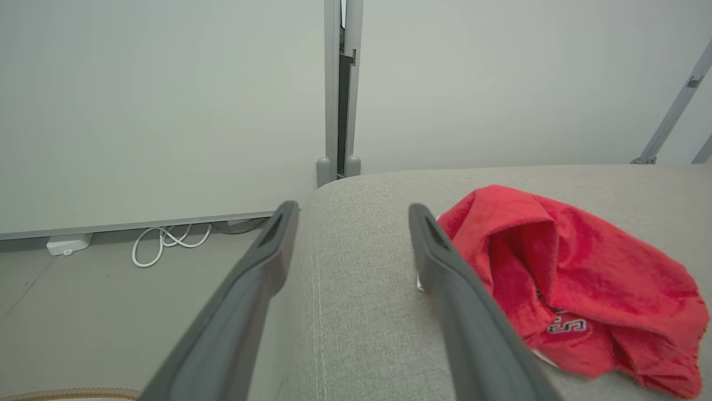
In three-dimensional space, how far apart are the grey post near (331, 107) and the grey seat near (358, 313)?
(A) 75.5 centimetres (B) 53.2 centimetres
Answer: B
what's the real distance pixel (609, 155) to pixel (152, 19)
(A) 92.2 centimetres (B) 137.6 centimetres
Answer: B
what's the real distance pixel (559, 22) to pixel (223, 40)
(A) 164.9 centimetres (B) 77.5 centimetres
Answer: B
